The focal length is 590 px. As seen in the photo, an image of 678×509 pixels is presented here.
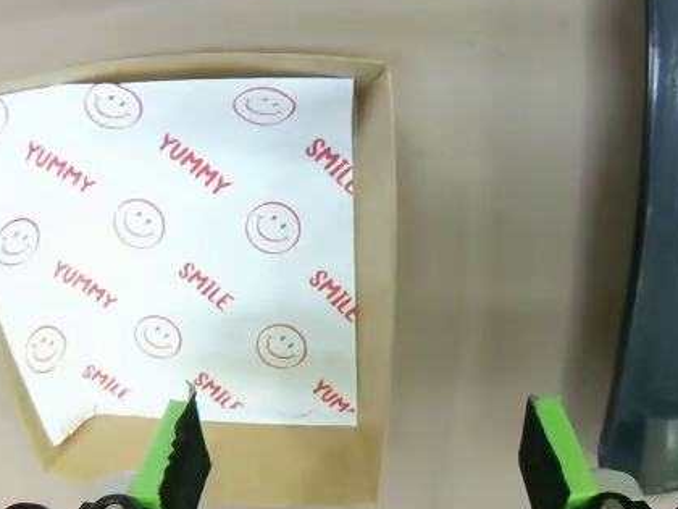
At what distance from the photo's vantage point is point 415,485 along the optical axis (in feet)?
0.715

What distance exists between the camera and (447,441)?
209mm

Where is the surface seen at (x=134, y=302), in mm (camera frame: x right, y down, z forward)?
(-71, 17, 197)

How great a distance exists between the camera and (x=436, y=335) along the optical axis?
0.195 m

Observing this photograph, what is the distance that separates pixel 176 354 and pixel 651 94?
0.183m

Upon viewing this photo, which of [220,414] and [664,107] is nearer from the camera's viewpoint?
[664,107]

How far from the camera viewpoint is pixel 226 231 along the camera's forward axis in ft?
0.609

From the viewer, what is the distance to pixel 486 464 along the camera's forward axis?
212mm

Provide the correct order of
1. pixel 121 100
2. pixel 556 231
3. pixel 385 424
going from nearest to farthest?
pixel 121 100, pixel 556 231, pixel 385 424

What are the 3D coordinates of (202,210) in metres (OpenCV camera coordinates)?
(-0.043, -0.014, 0.183)

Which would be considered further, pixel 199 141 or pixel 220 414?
pixel 220 414

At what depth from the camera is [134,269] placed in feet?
0.627

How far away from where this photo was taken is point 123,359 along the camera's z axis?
8.10 inches

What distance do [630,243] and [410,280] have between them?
3.03 inches

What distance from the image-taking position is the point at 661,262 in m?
0.179

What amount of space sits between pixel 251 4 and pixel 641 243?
143mm

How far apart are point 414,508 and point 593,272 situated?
0.118 meters

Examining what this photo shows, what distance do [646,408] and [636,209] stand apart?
0.080 meters

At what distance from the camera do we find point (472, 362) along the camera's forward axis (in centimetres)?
19.8

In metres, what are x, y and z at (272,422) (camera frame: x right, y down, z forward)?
(-0.025, 0.062, 0.211)

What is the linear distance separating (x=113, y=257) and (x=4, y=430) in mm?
114

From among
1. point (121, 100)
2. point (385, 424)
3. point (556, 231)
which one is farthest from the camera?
point (385, 424)
